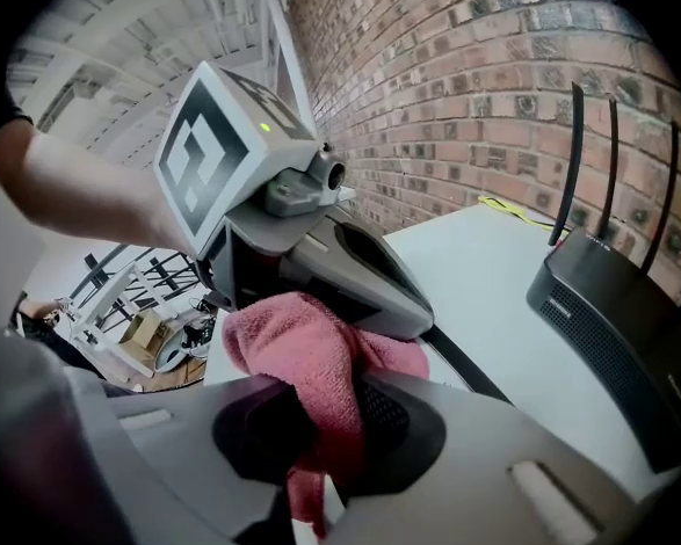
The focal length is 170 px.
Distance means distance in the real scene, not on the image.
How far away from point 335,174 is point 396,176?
2.308 feet

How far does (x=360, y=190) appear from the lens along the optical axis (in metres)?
1.090

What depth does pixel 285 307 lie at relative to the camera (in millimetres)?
76

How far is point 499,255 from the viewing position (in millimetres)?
181

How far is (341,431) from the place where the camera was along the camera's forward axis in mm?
56

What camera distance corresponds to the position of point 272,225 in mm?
89

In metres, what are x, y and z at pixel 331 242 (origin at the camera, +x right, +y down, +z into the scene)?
(-0.006, -0.019, 0.110)

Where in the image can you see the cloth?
(304,362)

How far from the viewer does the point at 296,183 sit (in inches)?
3.95

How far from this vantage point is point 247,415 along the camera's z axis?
0.037 meters

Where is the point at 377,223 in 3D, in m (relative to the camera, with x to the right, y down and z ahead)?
(0.227, -0.302, 1.038)

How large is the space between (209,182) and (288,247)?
0.051m

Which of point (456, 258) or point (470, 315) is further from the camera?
point (456, 258)

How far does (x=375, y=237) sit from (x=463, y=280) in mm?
114

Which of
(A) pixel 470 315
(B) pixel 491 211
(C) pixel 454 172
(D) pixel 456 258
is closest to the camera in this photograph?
(A) pixel 470 315

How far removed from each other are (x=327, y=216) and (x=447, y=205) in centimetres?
54.0

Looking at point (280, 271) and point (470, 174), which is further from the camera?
point (470, 174)

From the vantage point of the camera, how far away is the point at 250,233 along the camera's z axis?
0.075 m
